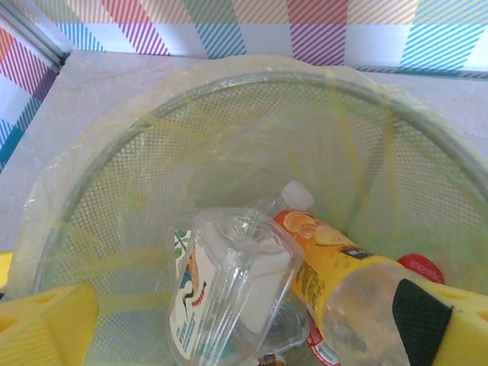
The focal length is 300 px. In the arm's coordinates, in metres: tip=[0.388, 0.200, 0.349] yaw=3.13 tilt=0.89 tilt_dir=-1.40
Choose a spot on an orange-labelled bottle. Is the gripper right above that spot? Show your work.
Orange-labelled bottle: at (335, 282)
Where the gripper would land: (283, 306)
Error right in the picture ≈ 0.033 m
Error up in the picture ≈ 0.011 m
Picture right, in the arm's axes = (cos(yaw), sin(yaw)) = (cos(3.13), sin(3.13)) = (-1.000, 0.012)
Picture up, in the arm's axes = (-sin(yaw), cos(yaw)) = (-0.012, -1.000)
Move = error right * picture right + error up * picture up = 0.033 * (-1.000, 0.012) + 0.011 * (-0.012, -1.000) = (-0.033, -0.011) m
Goal = tip + move = (0.388, 0.200) + (-0.033, -0.011) = (0.355, 0.189) m
Distance to move = sqrt((-0.033)^2 + (-0.011)^2) = 0.035 m
Lined up (within 0.02 m)? 0.035 >= 0.02, so no
